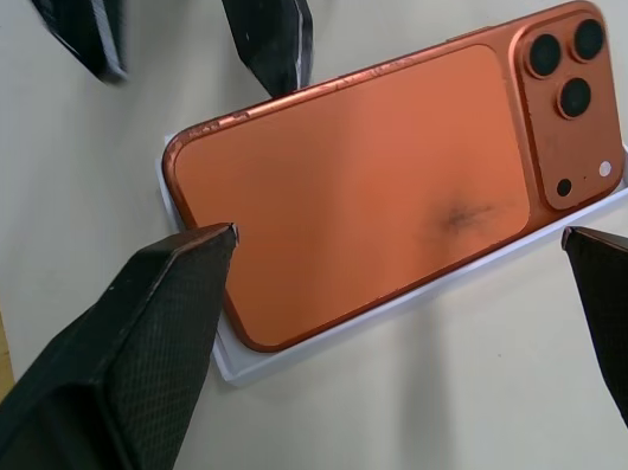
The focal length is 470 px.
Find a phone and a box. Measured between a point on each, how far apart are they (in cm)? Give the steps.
Phone: at (519, 128), depth ≈ 18.6 cm
Box: at (243, 365), depth ≈ 16.9 cm
Difference in the image plane ≈ 13.8 cm
Depth difference = 18.6 - 16.9 = 1.7 cm
Straight-line distance = √(difference in the image plane² + depth difference²) = √(13.8² + 1.7²) = 13.9 cm
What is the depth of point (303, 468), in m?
0.155
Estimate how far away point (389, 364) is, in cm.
16.9
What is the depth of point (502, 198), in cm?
18.4
